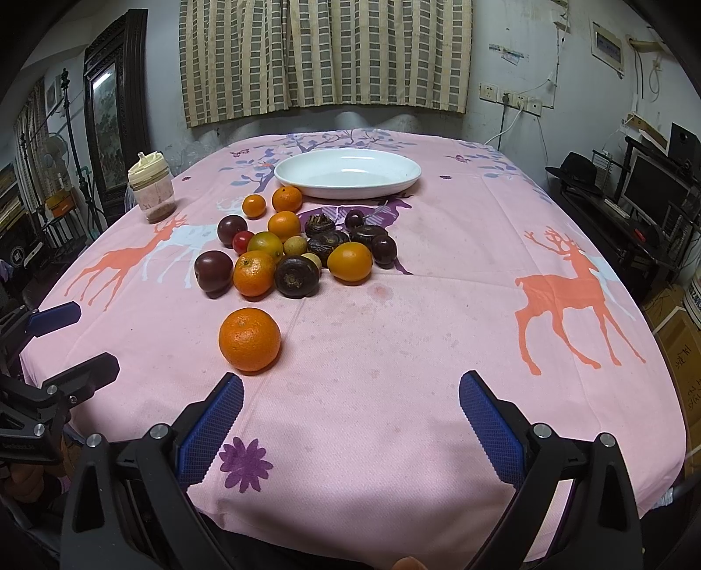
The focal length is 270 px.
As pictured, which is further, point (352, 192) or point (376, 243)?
point (352, 192)

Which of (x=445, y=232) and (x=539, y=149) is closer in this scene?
(x=445, y=232)

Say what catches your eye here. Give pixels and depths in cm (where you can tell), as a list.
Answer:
- lidded plastic jar (151,188): 34.8 cm
- empty white plate (348,172): 47.6 cm
- dark framed cabinet (111,101)

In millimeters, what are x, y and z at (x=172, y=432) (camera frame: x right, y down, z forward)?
(-56, 41, 63)

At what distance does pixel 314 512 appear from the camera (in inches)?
4.14

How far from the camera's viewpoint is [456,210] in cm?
36.1

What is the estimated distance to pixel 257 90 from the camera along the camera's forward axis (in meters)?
0.892

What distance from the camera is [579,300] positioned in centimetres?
22.1

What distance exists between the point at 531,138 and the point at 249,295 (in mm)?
1467

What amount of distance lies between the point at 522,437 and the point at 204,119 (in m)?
1.622

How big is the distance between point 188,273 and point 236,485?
0.244m

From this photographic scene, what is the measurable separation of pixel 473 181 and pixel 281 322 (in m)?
0.450

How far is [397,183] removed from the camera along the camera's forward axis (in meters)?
0.360

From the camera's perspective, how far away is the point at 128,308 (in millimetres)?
232

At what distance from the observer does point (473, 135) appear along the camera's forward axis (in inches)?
40.94

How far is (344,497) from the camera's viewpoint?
0.369 ft

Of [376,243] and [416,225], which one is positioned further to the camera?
[416,225]

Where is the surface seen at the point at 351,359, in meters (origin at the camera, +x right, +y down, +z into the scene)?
(-0.001, 0.043, 0.189)
